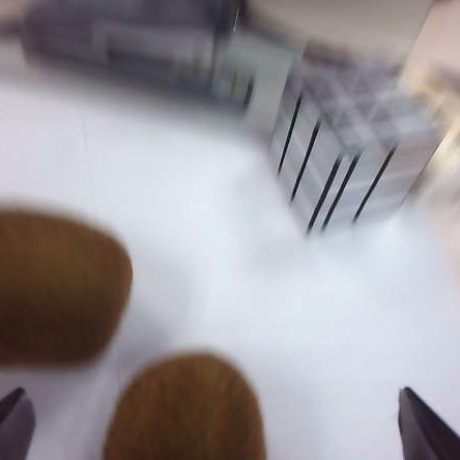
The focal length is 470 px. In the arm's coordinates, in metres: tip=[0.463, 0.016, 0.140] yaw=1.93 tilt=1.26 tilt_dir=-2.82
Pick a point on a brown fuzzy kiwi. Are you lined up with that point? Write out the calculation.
Brown fuzzy kiwi: at (31, 286)
Where the gripper would land if lowered straight down: (203, 455)
Error right in the image ≈ -0.062 m
Error up in the image ≈ 0.048 m
Image right, in the arm's axes = (cos(yaw), sin(yaw)) = (cos(1.93), sin(1.93)) = (-0.352, 0.936)
Image up, in the arm's axes = (-sin(yaw), cos(yaw)) = (-0.936, -0.352)
Move = error right * image right + error up * image up = -0.062 * (-0.352, 0.936) + 0.048 * (-0.936, -0.352) = (-0.023, -0.075) m
Target = tip + move = (0.463, 0.016) + (-0.023, -0.075) = (0.440, -0.059) m
Distance to move = sqrt((-0.023)^2 + (-0.075)^2) = 0.078 m
Lined up (within 0.02 m)? 0.078 >= 0.02, so no
